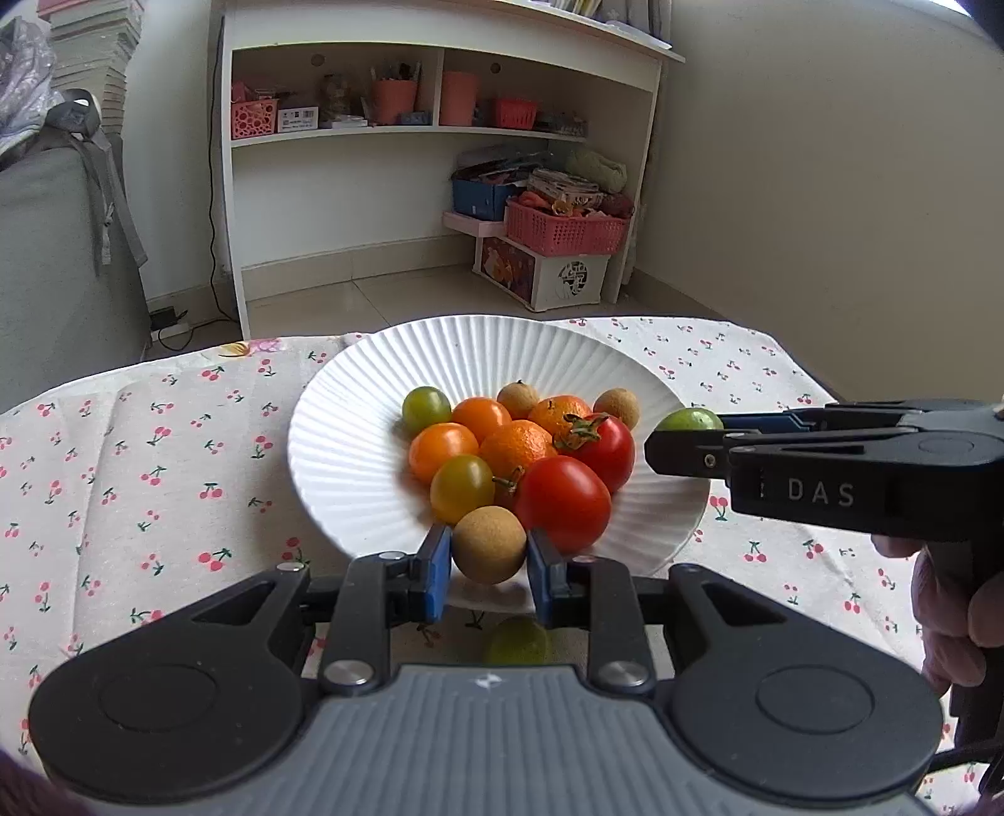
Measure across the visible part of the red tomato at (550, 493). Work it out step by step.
Actual span ≈ 4.0 cm
Endpoints: (522, 475), (604, 529)
Span in the image = √((604 - 522)² + (529 - 475)²) = 98 px
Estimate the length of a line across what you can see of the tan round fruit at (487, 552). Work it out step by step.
Actual span ≈ 2.5 cm
Endpoints: (484, 583), (492, 506)
Span in the image = √((492 - 484)² + (583 - 506)²) = 77 px
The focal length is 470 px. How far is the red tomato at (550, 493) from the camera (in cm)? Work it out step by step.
Depth = focal length · actual span / span in the image = 470 · 4.0 / 98 = 19.2 cm
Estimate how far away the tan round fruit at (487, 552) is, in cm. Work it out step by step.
Depth = focal length · actual span / span in the image = 470 · 2.5 / 77 = 15.3 cm
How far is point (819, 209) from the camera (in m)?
0.742
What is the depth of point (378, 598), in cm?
8.2
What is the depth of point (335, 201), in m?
1.088
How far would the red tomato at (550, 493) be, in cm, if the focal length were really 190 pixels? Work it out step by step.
Depth = focal length · actual span / span in the image = 190 · 4.0 / 98 = 7.8 cm
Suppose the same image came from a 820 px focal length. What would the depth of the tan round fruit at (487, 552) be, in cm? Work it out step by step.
Depth = focal length · actual span / span in the image = 820 · 2.5 / 77 = 26.6 cm
